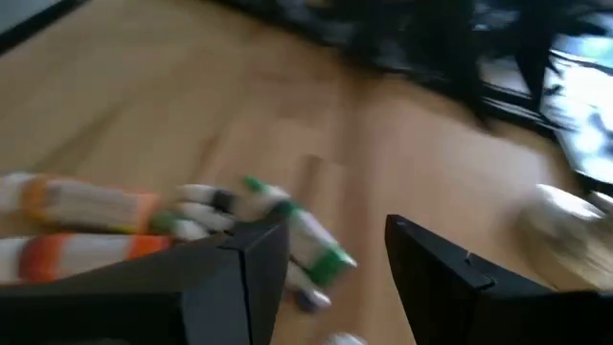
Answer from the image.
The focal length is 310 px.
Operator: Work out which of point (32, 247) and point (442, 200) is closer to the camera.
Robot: point (32, 247)
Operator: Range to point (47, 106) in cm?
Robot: approximately 28.5 centimeters
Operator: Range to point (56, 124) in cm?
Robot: approximately 27.8 centimeters
